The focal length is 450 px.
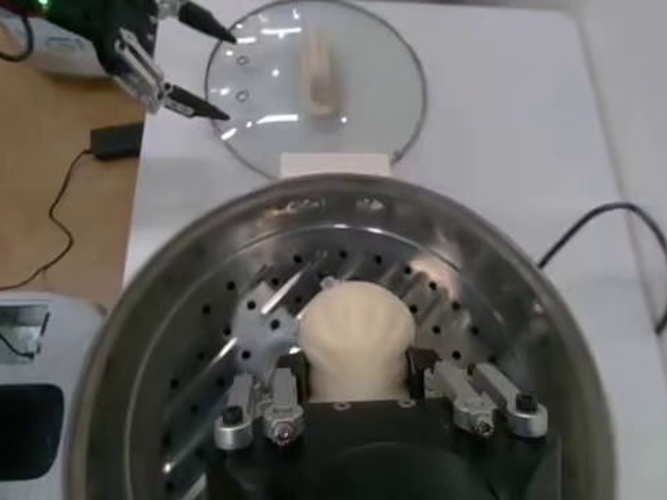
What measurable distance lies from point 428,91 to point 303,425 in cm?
52.8

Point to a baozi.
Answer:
(356,337)

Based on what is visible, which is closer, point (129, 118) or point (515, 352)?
point (515, 352)

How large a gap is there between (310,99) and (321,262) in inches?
10.10

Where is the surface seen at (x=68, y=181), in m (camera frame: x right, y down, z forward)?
(-0.773, -0.199, 1.304)

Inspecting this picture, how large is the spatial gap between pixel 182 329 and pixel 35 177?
4.170ft

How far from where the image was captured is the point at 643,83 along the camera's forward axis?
1.754ft

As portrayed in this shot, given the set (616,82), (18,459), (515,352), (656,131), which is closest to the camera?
(515,352)

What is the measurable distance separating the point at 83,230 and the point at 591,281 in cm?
125.1

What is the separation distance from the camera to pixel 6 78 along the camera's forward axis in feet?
4.620

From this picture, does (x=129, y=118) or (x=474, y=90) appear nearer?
(x=474, y=90)

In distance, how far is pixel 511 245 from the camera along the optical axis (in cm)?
27.8

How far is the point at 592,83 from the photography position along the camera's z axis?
614mm

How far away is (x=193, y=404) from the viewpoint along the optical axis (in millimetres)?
302

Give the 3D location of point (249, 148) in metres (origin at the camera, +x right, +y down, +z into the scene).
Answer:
(-0.100, -0.120, 0.535)

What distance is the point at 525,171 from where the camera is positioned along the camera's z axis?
559 mm

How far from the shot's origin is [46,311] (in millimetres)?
964

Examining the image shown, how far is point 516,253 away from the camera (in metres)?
0.277
